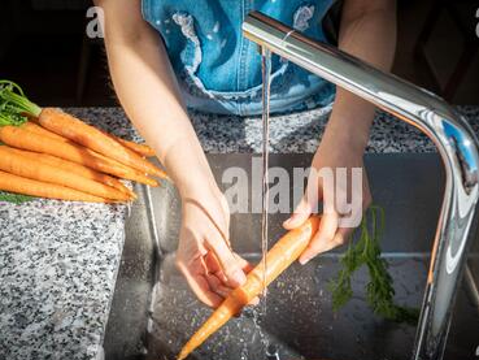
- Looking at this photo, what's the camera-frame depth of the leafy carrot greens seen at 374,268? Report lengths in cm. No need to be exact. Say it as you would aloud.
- ninety-nine centimetres
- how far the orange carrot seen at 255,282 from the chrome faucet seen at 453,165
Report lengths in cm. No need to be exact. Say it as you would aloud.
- thirty-three centimetres
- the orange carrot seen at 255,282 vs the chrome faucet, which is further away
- the orange carrot
